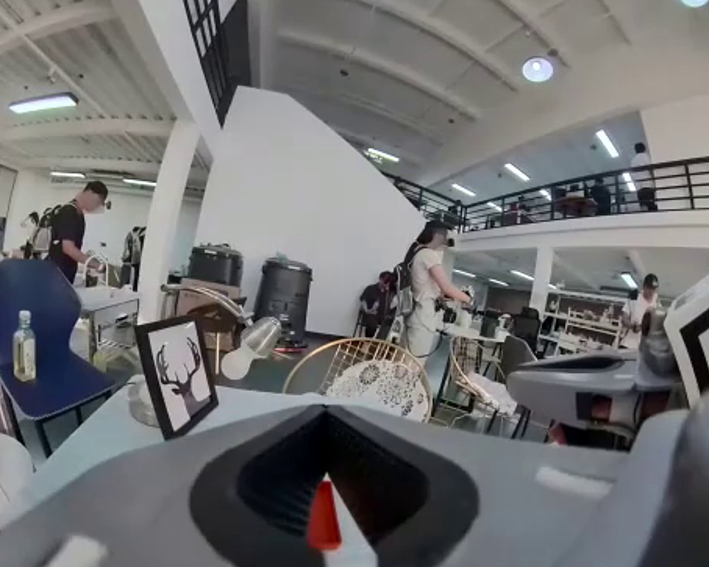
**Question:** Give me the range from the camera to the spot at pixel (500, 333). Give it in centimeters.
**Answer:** Somewhere near 174.6 centimeters.

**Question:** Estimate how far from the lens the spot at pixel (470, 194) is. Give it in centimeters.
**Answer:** 578.5 centimeters from the camera.

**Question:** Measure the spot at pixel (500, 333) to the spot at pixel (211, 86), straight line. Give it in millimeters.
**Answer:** Estimated: 4157 millimeters.

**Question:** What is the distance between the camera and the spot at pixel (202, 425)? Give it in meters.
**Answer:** Estimated at 0.330 meters.

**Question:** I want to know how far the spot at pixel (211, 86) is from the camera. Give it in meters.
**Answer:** 2.158 meters from the camera.

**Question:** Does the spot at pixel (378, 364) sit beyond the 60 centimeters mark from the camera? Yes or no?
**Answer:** Yes.

